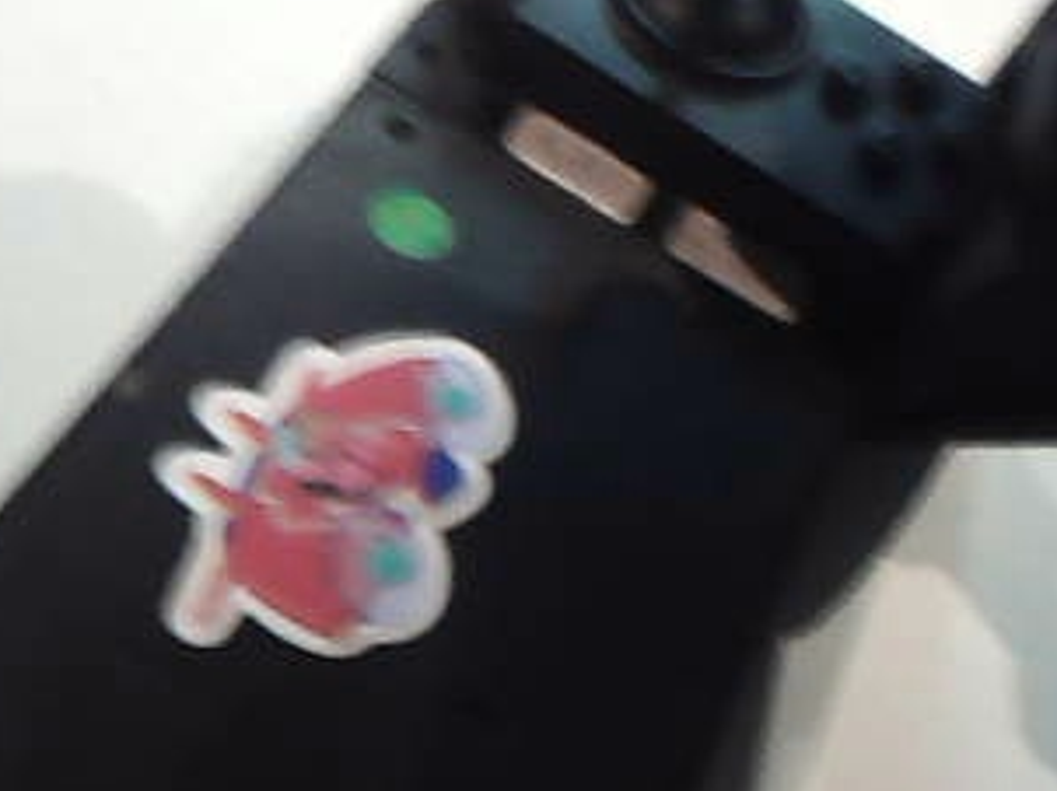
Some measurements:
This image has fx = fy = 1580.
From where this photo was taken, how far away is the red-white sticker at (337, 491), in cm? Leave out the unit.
17.7
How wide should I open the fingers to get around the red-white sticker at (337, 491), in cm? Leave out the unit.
3.5
